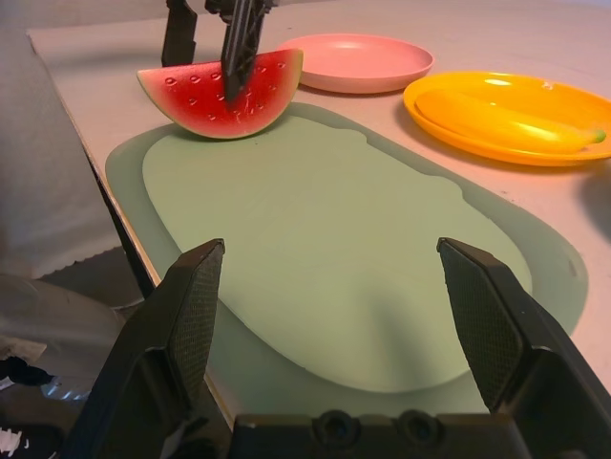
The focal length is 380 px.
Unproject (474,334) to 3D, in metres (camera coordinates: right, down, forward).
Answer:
(0.047, 0.028, 0.101)

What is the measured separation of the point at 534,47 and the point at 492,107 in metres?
0.349

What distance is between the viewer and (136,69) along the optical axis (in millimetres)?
452

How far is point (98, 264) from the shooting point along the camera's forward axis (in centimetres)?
110.3

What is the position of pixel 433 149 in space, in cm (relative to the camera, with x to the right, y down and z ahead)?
(11.1, -6.6, 31.2)

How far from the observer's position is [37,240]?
96.5cm

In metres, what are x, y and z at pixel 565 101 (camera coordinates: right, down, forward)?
(0.256, -0.123, 0.360)

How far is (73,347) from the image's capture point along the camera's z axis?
17.97 inches

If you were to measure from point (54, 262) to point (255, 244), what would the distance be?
1047 mm

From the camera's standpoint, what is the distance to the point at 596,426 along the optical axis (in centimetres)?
6.6

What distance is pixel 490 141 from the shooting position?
0.293 metres

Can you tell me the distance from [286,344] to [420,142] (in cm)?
22.4

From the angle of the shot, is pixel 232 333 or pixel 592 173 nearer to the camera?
pixel 232 333

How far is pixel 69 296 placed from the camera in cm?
48.8

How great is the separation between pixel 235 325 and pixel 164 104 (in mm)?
184

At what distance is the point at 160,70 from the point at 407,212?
0.202 meters

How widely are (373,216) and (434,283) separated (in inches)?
2.40

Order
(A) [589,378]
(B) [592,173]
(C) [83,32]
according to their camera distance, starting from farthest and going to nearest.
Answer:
(C) [83,32] > (B) [592,173] > (A) [589,378]

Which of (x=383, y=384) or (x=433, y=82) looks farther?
(x=433, y=82)

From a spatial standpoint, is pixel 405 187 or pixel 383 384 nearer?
pixel 383 384

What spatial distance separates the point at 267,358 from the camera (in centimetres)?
16.6

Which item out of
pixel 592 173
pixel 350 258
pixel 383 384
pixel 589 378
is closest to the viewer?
pixel 589 378

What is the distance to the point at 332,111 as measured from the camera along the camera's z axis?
1.202ft
